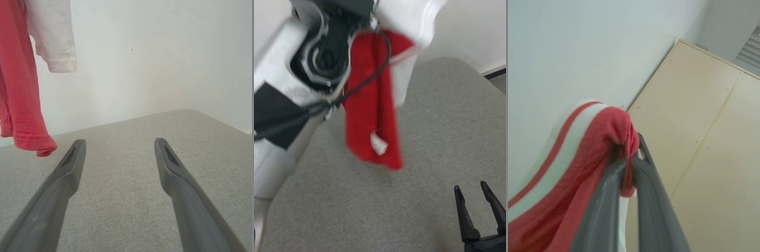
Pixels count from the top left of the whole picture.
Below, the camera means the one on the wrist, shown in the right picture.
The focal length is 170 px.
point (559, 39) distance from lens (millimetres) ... 529
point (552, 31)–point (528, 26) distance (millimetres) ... 73
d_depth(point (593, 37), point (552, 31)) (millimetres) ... 124
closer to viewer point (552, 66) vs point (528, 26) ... point (528, 26)
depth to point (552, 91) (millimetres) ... 632
